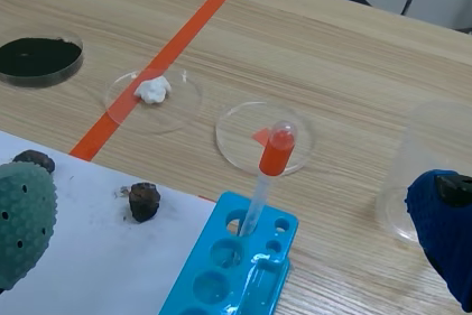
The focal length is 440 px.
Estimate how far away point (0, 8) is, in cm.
48.2
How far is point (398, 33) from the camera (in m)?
0.556
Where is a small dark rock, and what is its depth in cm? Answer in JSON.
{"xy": [144, 195], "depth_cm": 32.6}
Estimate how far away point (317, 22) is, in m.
0.548
